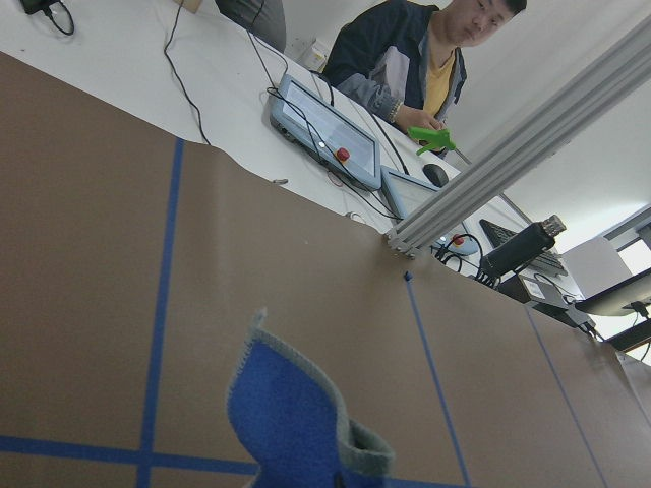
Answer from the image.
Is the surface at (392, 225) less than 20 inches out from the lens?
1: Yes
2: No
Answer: 2
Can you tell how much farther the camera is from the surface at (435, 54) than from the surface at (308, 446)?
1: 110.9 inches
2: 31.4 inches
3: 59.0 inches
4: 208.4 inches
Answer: 3
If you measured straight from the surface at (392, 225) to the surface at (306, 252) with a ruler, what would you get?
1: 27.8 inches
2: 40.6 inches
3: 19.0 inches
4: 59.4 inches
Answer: 3
